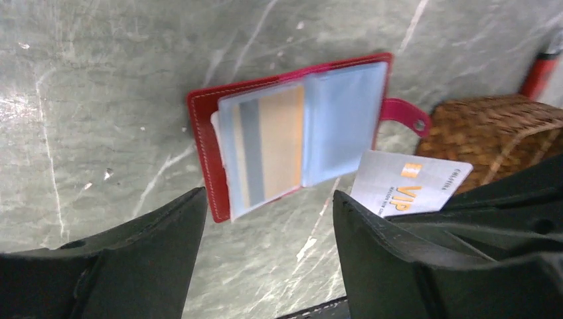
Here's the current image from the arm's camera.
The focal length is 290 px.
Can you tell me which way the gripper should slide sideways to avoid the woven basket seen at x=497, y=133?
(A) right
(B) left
(B) left
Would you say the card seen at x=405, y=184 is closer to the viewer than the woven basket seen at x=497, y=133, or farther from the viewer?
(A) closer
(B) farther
(A) closer
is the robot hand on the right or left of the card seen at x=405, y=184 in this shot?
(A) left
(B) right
(A) left
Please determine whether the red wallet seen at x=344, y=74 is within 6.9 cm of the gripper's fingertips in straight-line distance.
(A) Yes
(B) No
(B) No
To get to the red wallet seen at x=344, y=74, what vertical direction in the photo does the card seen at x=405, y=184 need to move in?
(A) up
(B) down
(A) up
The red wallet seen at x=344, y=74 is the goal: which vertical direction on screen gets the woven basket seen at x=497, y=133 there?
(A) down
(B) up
(B) up
